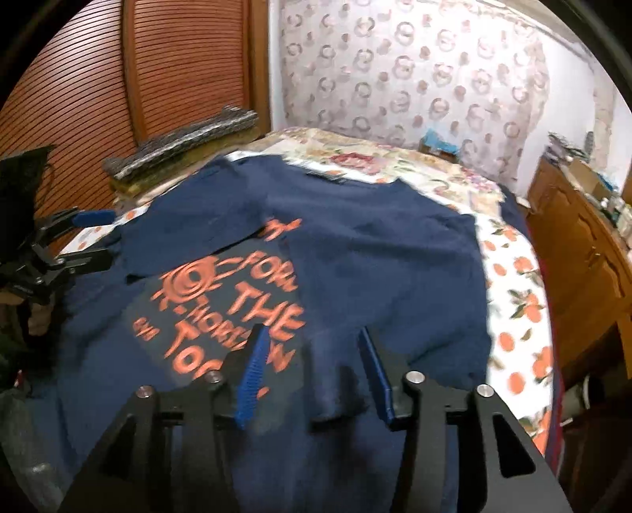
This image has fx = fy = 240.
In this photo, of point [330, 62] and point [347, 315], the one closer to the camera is point [347, 315].
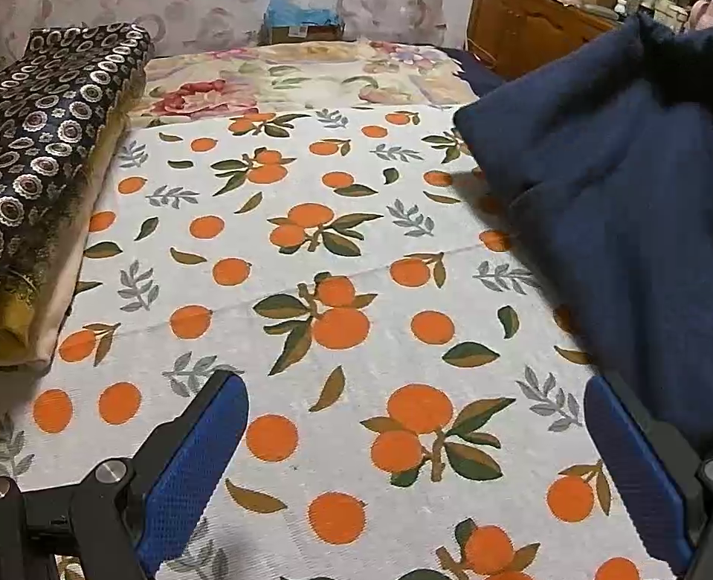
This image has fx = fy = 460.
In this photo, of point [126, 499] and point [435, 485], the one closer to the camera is point [126, 499].
